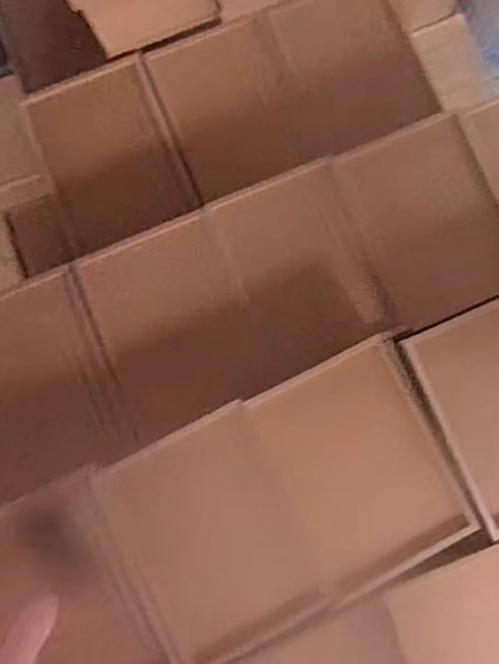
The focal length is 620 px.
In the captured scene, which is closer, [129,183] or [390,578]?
[390,578]

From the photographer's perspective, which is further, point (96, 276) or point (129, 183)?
point (129, 183)

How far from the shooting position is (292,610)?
0.44 metres

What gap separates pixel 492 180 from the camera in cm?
48.8

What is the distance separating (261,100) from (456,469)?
0.35 m

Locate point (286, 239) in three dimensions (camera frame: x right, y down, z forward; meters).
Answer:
(0.034, -0.075, 0.493)

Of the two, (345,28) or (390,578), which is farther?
(345,28)

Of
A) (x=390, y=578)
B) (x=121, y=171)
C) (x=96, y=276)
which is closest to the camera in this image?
(x=390, y=578)

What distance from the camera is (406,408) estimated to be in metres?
0.44

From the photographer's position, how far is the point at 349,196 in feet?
1.60

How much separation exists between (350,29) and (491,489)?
428 millimetres

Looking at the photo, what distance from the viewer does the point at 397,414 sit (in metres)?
0.44

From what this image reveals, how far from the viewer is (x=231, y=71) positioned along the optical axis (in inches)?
21.20

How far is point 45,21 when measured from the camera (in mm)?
678

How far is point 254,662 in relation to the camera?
436mm

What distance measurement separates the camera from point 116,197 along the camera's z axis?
53.4cm

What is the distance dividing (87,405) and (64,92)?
0.843ft

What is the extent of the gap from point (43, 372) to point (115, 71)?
0.850 ft

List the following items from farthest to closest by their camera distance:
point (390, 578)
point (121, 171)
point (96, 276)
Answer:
1. point (121, 171)
2. point (96, 276)
3. point (390, 578)

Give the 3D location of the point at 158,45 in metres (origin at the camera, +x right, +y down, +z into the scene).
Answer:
(-0.073, -0.250, 0.545)

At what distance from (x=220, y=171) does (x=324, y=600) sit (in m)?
0.35

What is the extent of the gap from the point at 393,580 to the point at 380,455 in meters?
0.09

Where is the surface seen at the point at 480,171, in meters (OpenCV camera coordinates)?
(0.193, -0.134, 0.483)
